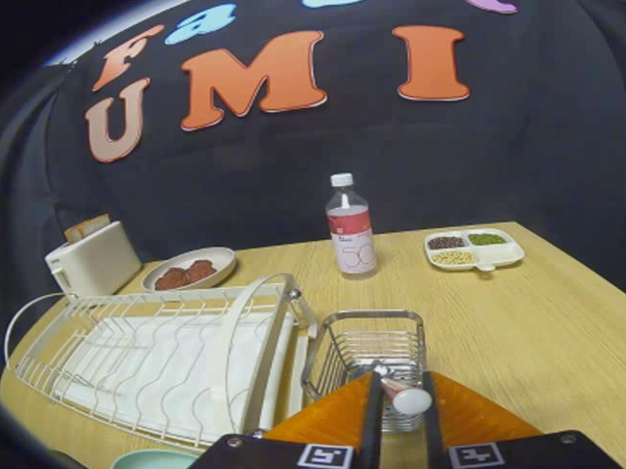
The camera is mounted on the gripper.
Subtracting the depth of pixel (397,289) from that of pixel (490,154) gives sixteen centimetres.
Along the camera's viewing axis, pixel (148,370) is thirty-three centimetres out.
From the viewpoint of this photo, pixel (275,405) is twenty-four centimetres away.
In this image, the depth of pixel (581,344) is roughly twenty-three centimetres.
